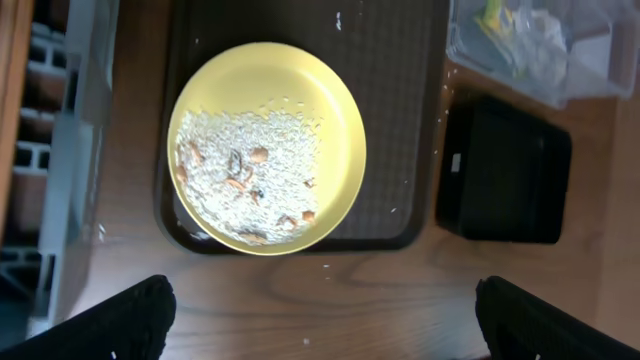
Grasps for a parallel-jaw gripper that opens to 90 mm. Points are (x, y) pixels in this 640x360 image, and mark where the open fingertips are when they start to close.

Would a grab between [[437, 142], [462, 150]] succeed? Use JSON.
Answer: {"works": true}

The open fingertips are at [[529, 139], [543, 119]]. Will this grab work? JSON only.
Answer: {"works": true}

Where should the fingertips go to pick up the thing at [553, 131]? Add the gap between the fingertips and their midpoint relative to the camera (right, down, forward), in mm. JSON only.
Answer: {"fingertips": [[502, 132], [508, 98]], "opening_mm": 53, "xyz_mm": [273, -97, 481]}

